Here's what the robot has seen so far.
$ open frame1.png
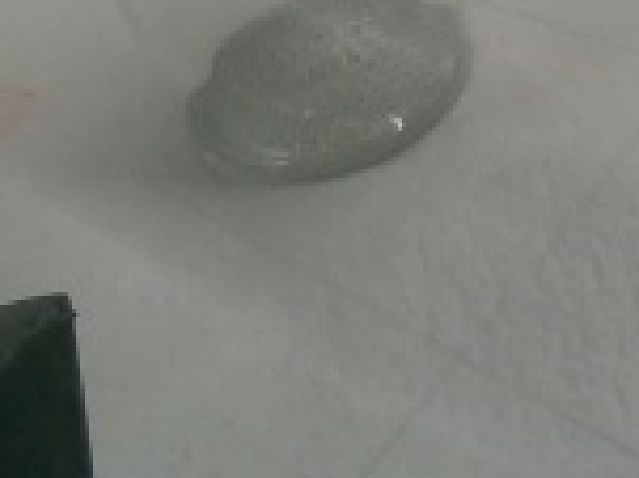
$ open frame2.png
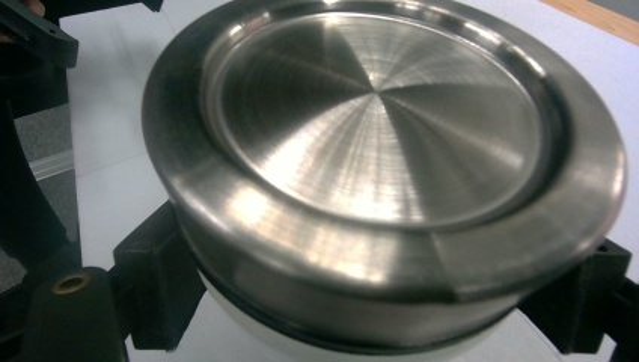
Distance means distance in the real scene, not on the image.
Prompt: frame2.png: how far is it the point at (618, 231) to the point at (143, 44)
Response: 0.422 m.

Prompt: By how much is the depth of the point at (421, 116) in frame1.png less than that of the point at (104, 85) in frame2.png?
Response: 0.072 m.

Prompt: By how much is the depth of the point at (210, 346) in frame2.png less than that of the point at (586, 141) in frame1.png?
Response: 0.040 m.

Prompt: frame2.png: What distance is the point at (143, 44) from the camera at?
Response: 0.334 m.

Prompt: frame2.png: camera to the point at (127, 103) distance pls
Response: 0.278 m.

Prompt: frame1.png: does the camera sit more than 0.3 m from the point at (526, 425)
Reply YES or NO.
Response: NO.

